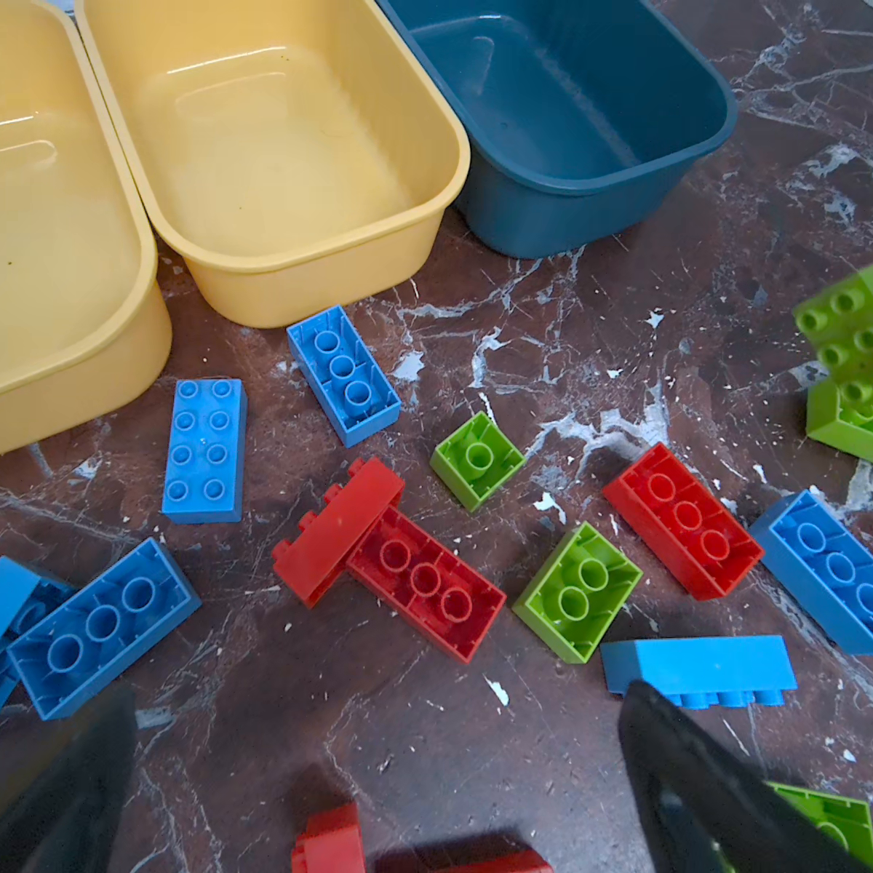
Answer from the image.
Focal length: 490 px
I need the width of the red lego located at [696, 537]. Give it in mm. 38
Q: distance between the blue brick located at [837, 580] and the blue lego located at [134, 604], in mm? 312
